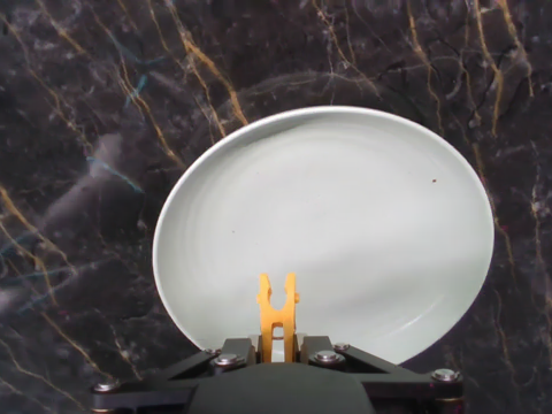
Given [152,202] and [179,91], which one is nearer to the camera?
[179,91]

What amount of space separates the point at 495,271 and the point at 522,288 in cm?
2.7

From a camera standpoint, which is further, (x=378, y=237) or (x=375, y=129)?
(x=378, y=237)

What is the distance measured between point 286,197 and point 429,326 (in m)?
0.13

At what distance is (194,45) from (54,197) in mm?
124

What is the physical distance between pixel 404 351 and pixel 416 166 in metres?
0.13

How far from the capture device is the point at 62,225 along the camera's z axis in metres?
0.32

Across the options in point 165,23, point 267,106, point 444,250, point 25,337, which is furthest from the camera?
point 25,337

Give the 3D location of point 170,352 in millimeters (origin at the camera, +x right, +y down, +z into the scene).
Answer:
(-75, 104, 375)

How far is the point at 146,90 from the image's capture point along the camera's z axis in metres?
0.28

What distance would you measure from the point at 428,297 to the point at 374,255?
47mm

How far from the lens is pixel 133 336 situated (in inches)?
14.39

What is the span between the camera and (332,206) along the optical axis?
12.34 inches

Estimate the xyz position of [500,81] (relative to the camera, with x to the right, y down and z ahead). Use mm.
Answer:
(122, -68, 280)

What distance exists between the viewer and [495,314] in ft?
1.21

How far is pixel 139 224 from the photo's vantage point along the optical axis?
1.048 ft

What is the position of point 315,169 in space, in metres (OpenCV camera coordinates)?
(0.023, -0.022, 0.299)

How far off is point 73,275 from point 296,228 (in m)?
0.15

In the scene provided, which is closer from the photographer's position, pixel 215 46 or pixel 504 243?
pixel 215 46

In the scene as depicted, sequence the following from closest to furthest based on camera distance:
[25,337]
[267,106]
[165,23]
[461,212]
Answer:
[165,23], [267,106], [461,212], [25,337]

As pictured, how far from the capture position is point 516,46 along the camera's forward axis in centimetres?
27.1

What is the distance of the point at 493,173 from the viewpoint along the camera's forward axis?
30.9 centimetres

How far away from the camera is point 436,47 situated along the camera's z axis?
270mm
